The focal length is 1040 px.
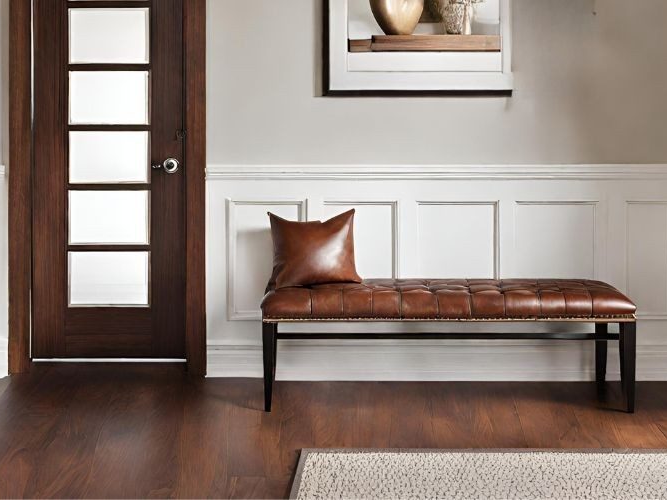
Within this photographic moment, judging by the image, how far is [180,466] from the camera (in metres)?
3.49

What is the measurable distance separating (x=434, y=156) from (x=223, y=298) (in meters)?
1.14

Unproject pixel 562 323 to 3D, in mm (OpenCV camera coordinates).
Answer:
(1024, 329, 4664)

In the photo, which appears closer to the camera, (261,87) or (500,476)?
(500,476)

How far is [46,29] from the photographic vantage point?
4.72m

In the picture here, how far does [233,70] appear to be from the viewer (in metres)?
4.57

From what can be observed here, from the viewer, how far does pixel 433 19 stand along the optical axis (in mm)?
4525

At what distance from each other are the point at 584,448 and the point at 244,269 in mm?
1723

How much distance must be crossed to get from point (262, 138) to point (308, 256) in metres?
0.64

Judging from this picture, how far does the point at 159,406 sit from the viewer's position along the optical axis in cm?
421

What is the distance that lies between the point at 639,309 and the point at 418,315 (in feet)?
3.86

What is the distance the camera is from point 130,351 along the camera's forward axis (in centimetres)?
490

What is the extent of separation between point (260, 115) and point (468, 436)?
1697mm

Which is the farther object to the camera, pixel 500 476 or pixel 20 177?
pixel 20 177

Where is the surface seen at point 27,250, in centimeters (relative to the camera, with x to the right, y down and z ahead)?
(-140, 0, 476)

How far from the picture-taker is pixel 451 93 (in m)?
4.57

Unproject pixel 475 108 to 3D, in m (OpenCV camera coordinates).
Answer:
(0.63, -0.62, 4.59)

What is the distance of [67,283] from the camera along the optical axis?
191 inches

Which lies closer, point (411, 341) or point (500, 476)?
point (500, 476)

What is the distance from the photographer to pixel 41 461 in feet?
11.6

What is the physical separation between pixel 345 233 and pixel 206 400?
91cm
